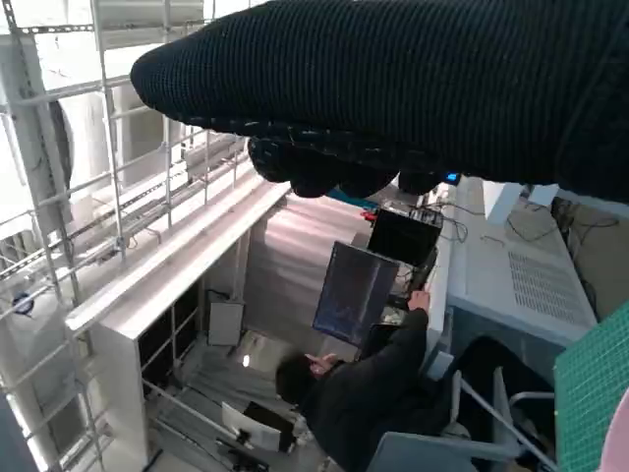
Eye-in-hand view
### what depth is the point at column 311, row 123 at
Roughly 2.7 inches

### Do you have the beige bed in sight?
No

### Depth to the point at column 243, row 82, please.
Roughly 2.7 inches

